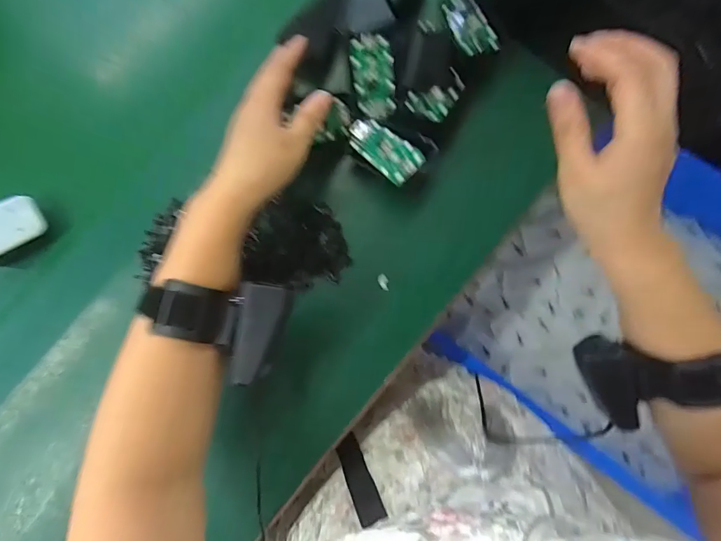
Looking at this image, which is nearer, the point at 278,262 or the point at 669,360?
the point at 669,360

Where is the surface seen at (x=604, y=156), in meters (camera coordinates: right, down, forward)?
(0.153, -0.071, 0.270)

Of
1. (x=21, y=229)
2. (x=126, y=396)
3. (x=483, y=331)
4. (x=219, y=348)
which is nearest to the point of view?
(x=126, y=396)

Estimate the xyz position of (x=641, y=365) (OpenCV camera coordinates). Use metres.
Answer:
(0.191, 0.065, 0.295)

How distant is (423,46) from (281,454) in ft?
1.184

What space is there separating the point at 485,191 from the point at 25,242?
41.6 centimetres

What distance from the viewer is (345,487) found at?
36.6cm

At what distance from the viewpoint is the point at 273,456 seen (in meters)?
0.359

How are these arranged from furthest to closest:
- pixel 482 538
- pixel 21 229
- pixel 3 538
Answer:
pixel 3 538, pixel 21 229, pixel 482 538

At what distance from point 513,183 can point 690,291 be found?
14.9cm

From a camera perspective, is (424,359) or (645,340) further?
(424,359)

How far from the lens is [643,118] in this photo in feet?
0.832

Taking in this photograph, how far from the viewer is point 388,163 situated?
34.2 cm

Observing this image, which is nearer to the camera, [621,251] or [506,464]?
[621,251]

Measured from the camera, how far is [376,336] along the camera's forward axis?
364 mm

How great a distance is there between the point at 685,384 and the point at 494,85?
26.7 cm

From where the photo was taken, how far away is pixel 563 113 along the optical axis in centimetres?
27.7

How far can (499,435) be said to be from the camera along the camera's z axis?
395mm

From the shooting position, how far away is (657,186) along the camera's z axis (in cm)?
26.6

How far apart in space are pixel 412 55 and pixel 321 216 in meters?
0.152

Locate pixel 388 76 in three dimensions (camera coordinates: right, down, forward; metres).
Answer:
(0.023, -0.167, 0.358)

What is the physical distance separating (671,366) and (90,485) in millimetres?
367

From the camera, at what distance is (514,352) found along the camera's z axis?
0.615 meters
